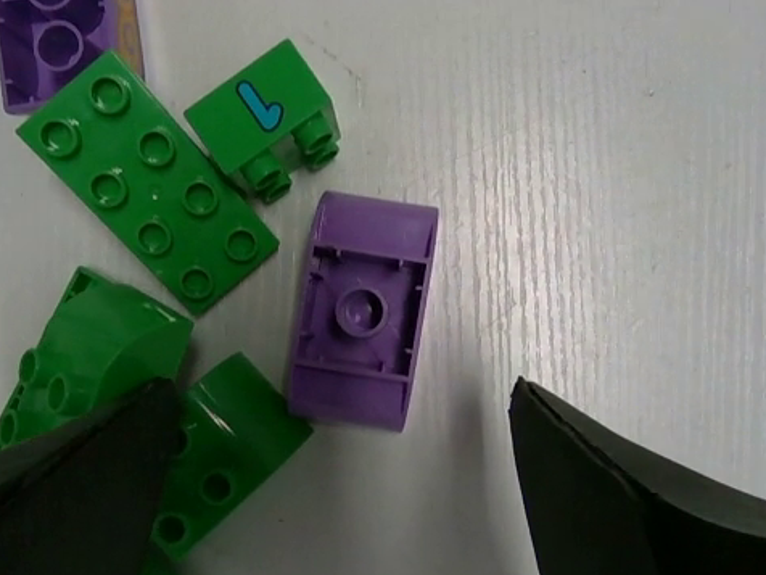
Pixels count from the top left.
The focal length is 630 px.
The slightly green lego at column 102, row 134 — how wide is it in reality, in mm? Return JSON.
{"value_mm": 30}
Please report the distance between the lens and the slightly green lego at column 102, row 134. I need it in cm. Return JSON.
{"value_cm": 15.5}
